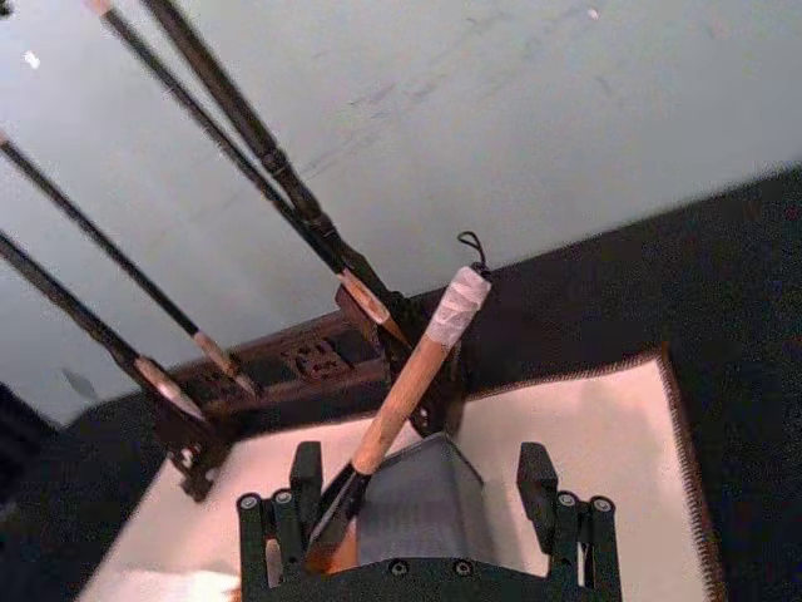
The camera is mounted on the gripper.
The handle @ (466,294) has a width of 1.3 centimetres.
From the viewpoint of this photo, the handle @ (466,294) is 19.1 centimetres away.
